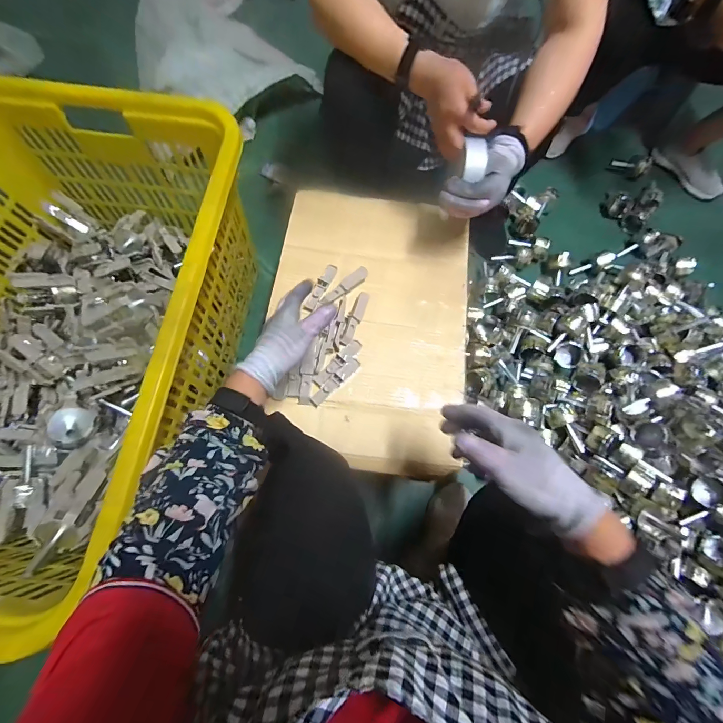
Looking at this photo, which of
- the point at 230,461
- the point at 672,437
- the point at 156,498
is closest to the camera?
the point at 156,498

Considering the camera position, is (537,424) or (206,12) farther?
(206,12)

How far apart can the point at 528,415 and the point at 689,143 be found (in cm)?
100.3

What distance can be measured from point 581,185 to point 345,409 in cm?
111.5

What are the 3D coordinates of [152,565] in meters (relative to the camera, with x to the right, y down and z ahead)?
(-0.166, 0.163, 0.276)

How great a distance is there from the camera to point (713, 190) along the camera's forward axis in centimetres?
102.6

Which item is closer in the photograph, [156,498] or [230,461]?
[156,498]

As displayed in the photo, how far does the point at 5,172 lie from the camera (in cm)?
69.9

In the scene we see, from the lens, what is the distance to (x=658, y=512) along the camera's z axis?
711 millimetres

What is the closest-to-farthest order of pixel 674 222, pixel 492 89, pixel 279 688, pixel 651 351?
pixel 279 688, pixel 492 89, pixel 651 351, pixel 674 222

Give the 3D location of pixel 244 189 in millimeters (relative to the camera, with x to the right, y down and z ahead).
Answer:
(-373, -549, 1104)

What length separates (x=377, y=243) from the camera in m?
0.648

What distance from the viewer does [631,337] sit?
2.872ft

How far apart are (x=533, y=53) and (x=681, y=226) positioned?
0.806 m

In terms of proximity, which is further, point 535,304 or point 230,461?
point 535,304

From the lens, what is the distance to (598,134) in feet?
3.618

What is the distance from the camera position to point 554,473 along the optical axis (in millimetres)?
297

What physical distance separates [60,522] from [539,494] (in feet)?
2.179

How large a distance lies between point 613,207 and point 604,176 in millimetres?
151

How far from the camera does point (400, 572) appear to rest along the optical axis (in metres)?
0.483

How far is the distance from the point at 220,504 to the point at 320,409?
0.232 metres

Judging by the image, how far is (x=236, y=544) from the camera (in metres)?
0.506

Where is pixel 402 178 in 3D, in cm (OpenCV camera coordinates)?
(9.7, -43.5, 82.2)
